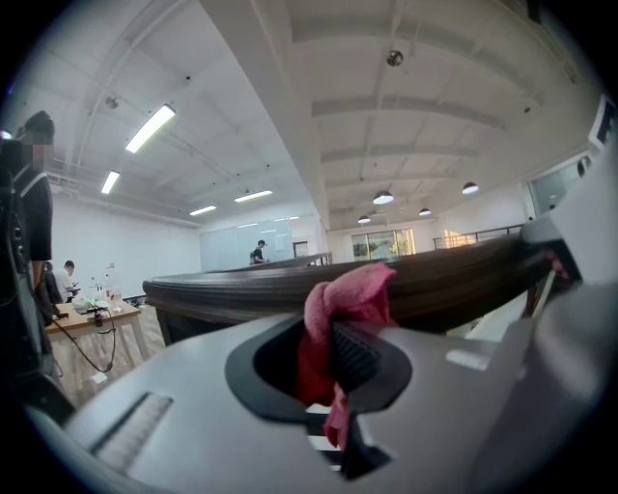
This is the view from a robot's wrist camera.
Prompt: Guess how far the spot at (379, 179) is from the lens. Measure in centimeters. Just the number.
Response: 471.9

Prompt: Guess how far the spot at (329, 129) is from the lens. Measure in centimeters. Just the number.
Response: 280.8

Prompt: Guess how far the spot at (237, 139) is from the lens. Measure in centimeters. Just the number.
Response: 264.9

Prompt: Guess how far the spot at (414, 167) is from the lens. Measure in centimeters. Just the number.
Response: 411.6

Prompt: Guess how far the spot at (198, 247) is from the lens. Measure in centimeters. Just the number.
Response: 530.1

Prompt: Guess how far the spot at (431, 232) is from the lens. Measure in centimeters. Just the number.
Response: 579.7

